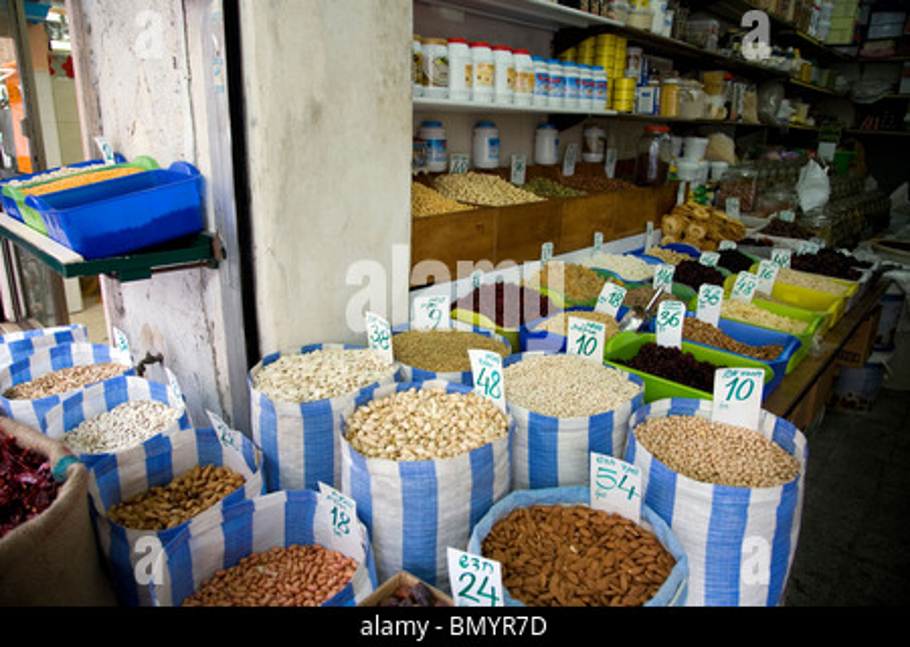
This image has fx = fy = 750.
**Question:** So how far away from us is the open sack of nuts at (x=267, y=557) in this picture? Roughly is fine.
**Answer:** approximately 1.6 metres

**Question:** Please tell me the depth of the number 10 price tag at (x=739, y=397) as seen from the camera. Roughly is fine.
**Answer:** approximately 1.8 metres

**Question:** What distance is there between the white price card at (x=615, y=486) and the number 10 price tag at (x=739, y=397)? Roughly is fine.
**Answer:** approximately 0.4 metres

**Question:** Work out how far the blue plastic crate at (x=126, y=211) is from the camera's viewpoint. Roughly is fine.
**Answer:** approximately 1.7 metres

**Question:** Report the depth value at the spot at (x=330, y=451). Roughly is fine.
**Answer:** approximately 1.7 metres

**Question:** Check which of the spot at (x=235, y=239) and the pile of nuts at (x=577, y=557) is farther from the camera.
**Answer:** the spot at (x=235, y=239)

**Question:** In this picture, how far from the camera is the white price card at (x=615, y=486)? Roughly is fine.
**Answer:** approximately 1.5 metres

